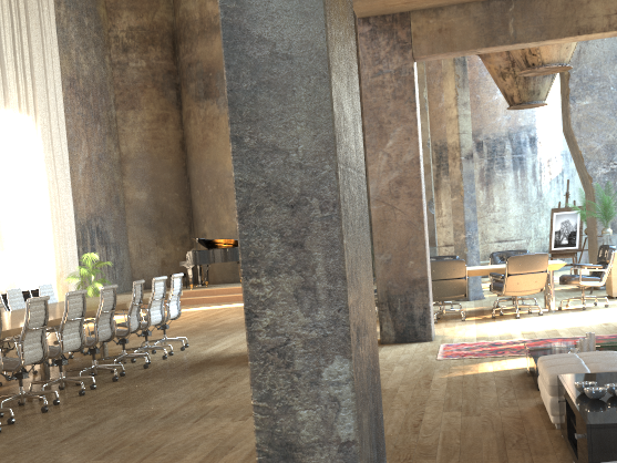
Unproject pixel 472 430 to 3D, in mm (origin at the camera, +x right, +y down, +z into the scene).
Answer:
(1068, 1299, 6364)

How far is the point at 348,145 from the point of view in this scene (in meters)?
4.49

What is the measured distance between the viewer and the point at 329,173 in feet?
13.3

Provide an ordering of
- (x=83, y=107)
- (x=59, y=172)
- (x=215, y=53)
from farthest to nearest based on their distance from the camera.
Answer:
1. (x=215, y=53)
2. (x=83, y=107)
3. (x=59, y=172)

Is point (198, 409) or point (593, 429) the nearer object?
point (593, 429)

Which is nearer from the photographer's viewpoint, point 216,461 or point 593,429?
point 593,429

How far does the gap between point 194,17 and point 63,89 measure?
16.2 ft

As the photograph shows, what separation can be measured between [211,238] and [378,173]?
15179 mm

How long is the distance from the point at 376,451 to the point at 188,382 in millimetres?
5199

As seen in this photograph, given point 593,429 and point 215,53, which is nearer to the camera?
point 593,429

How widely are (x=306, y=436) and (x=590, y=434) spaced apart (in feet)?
4.57

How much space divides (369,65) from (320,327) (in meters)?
8.05

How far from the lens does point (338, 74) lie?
14.2 ft

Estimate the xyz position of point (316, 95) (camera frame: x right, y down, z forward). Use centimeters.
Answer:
(3, -55, 407)

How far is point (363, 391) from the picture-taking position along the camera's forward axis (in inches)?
172

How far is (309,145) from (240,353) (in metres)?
8.05

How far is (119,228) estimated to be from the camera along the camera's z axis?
2590 centimetres

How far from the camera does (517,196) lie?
81.2ft

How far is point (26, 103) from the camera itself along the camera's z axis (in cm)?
2064

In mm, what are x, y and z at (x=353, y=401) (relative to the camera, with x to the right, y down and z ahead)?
(190, 712, 4055)

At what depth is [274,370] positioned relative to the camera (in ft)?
13.5

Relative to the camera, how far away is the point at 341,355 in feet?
13.3

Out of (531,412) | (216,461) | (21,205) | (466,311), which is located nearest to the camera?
(216,461)
